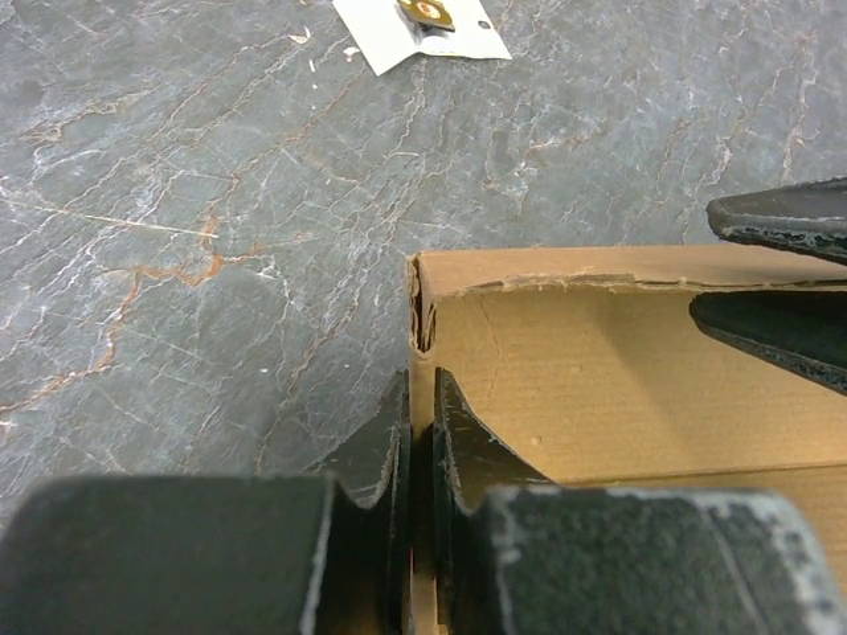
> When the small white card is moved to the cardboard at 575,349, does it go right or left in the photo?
right
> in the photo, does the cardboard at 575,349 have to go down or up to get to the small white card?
up
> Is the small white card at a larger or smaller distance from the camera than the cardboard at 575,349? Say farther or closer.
farther
